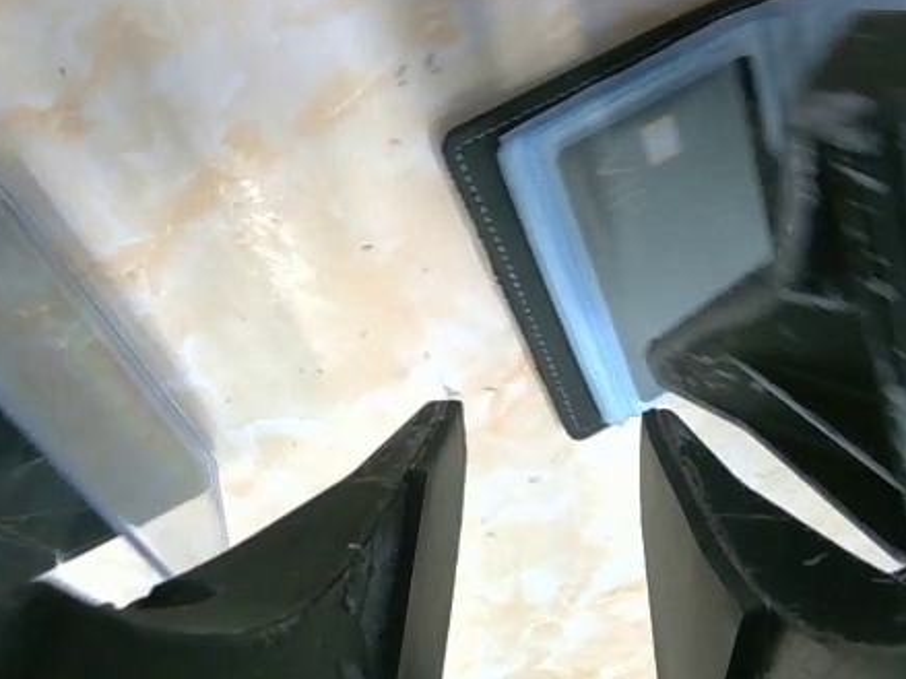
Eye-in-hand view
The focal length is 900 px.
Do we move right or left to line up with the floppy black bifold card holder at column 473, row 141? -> left
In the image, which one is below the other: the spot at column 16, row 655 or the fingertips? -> the spot at column 16, row 655
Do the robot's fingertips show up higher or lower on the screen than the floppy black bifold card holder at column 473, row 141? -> lower
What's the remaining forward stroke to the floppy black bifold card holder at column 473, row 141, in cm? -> 7.7
